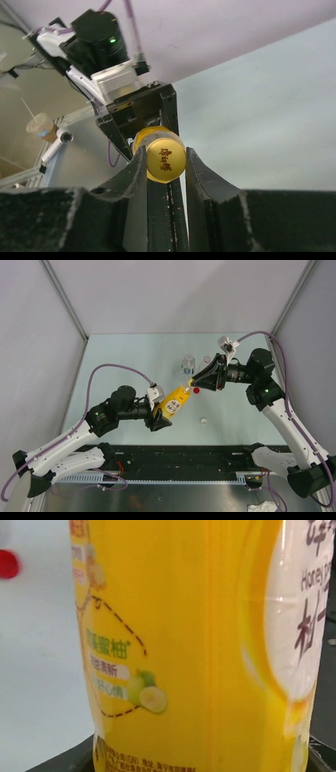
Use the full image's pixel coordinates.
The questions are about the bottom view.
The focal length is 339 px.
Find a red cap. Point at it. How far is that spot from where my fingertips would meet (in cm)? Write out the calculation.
Where the fingertips would meet: at (202, 722), depth ≈ 14.9 cm
Red cap: at (2, 564), depth ≈ 36.8 cm
Forward = object depth - fingertip depth = 36.8 - 14.9 = 21.9 cm
Right of the fingertips ≈ -22.2 cm
Down from the fingertips ≈ -14.8 cm
Distance = sqrt(forward^2 + right^2 + down^2) = sqrt(21.9^2 + (-22.2)^2 + (-14.8)^2) = 34.5 cm
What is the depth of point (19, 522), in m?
0.394
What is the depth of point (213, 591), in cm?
6.2
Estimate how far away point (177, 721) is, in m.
0.070
